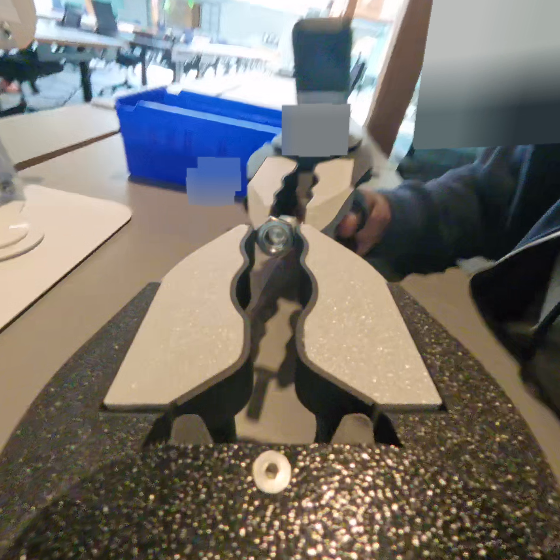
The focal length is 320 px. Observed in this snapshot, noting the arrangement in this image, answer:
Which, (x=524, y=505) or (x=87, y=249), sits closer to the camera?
(x=524, y=505)

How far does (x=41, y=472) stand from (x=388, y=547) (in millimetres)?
54

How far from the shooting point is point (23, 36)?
0.957 feet

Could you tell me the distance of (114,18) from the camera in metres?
3.640

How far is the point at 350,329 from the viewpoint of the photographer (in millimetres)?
80

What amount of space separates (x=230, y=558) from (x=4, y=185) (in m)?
0.400

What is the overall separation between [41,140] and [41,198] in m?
0.224

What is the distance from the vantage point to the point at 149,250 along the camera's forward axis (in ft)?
1.027

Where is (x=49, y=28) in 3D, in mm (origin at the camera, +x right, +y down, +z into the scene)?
(-1788, -1960, 2311)

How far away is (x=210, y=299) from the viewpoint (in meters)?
0.087

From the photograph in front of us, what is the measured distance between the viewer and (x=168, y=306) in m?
0.085

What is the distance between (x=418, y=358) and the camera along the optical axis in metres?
0.073

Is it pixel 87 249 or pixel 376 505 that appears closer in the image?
pixel 376 505

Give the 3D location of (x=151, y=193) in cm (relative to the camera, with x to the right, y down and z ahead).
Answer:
(-17.1, -11.8, 41.6)

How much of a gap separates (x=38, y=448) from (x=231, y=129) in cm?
40.7

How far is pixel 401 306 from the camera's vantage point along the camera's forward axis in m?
0.086

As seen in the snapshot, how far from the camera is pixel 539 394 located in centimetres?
26.4

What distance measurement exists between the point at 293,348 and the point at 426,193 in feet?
0.814

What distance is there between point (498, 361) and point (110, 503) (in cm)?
32.2

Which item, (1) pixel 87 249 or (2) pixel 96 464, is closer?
(2) pixel 96 464

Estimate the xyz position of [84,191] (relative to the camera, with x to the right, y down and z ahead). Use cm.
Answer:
(-24.1, -11.1, 38.4)
